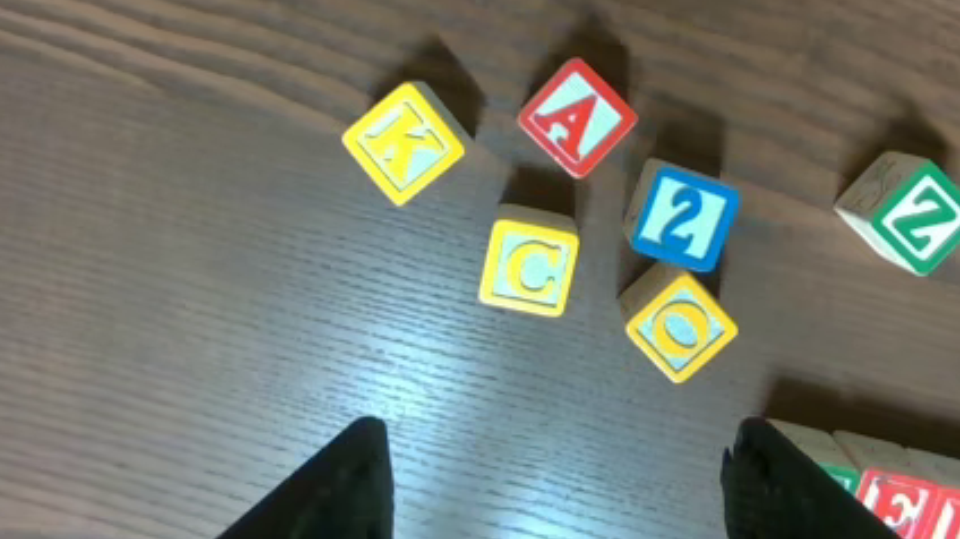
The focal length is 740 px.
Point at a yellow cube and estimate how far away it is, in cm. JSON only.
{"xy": [404, 139], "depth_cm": 24.1}
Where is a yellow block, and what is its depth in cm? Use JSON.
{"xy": [530, 263], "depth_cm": 24.9}
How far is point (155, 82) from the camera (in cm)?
26.5
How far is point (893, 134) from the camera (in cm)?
27.5
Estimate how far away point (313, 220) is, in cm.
27.5
